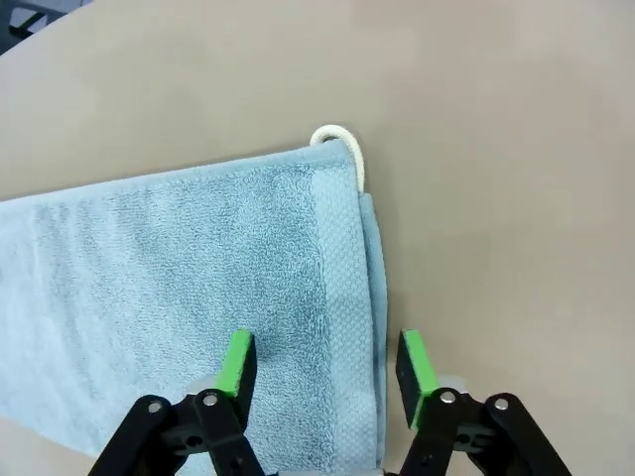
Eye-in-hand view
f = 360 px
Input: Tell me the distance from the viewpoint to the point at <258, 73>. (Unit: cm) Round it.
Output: Close to 15 centimeters.
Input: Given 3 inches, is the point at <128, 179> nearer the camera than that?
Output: No.
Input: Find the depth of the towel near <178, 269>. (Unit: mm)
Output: 163 millimeters from the camera.
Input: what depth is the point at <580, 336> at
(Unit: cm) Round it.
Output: Maybe 14 centimeters.
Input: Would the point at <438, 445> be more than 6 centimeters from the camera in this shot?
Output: Yes.
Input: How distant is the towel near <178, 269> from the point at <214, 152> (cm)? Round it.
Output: It's about 6 centimeters.
